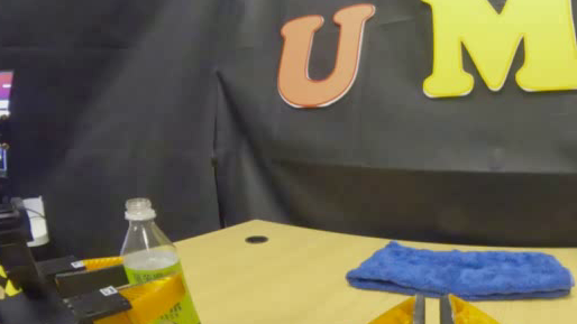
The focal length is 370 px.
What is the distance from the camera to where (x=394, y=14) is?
765 mm

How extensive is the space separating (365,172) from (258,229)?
14.16 inches

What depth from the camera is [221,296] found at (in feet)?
1.83

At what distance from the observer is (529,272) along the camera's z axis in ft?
1.37

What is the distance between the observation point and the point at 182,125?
120.9 cm

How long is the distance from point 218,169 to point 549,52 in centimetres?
107.2

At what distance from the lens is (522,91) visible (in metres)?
0.54

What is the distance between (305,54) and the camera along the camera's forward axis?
0.97m

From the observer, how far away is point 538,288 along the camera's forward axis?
37.6cm

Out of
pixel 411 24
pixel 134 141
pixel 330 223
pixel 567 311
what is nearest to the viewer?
pixel 567 311

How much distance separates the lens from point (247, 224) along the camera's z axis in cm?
102.6

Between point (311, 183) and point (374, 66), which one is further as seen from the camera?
point (311, 183)

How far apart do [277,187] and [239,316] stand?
574 millimetres

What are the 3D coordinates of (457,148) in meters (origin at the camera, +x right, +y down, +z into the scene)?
(0.326, -0.029, 0.640)

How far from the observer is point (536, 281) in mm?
383

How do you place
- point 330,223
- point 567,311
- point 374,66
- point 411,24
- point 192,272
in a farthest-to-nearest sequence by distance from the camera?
point 330,223 > point 374,66 > point 411,24 > point 192,272 > point 567,311

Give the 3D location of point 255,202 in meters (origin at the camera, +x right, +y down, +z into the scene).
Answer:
(-0.107, 0.138, 1.108)

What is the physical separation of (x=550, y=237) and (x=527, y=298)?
210mm

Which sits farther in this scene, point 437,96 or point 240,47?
point 240,47

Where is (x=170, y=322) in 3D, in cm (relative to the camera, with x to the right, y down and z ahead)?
(-14.1, 17.9, 32.3)

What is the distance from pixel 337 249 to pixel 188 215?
650 mm

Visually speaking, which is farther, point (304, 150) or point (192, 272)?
point (304, 150)

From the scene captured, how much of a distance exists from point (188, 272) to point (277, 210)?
421mm
